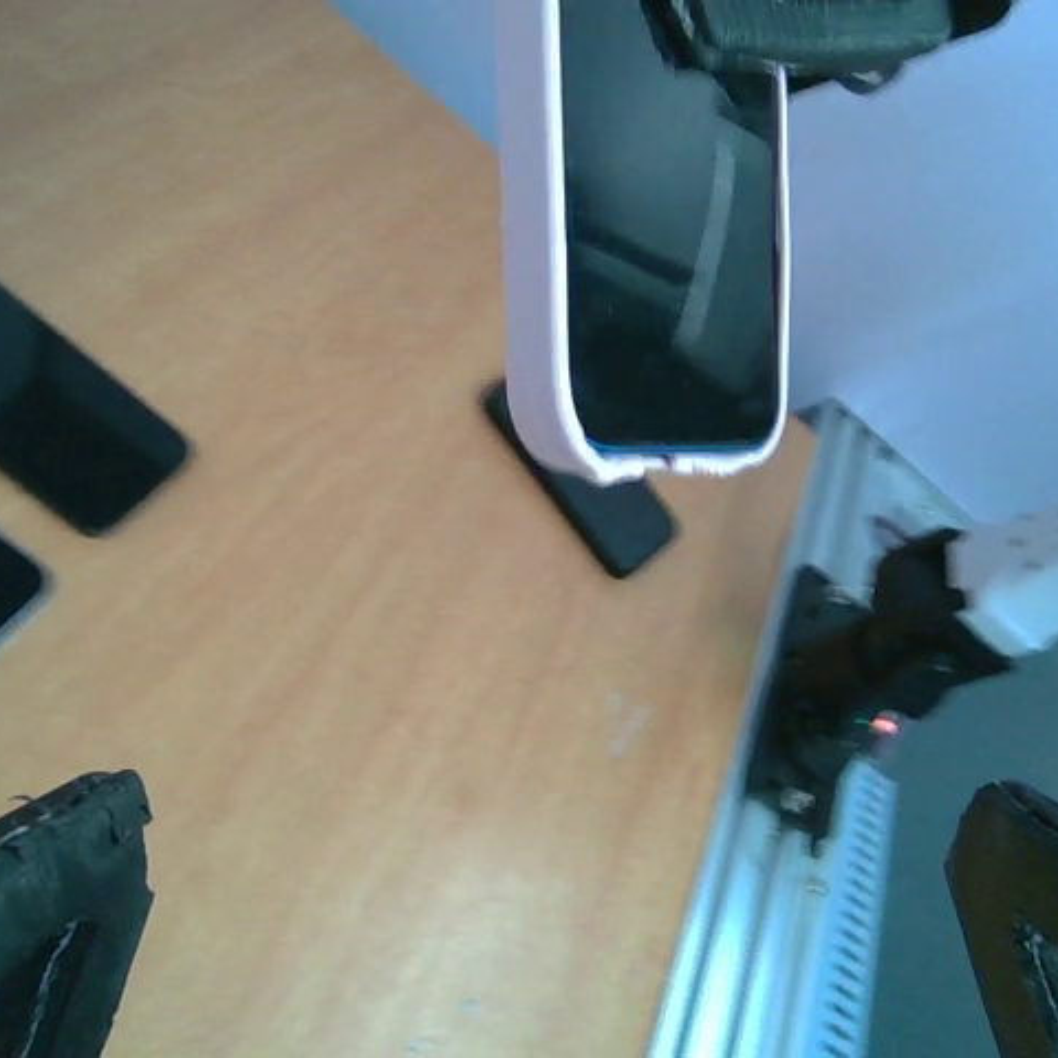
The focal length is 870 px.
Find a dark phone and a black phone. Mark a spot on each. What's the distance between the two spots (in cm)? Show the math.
Dark phone: at (622, 523), depth: about 55.6 cm
Black phone: at (675, 325), depth: about 14.7 cm
Offset in the image plane: about 4.4 cm
Depth offset = 55.6 - 14.7 = 40.9 cm
Straight-line distance = sqrt(offset in the image plane^2 + depth offset^2) = sqrt(4.4^2 + 40.9^2) = 41.1 cm
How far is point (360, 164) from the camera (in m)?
0.60
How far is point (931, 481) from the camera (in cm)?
82.1
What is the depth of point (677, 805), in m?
0.49
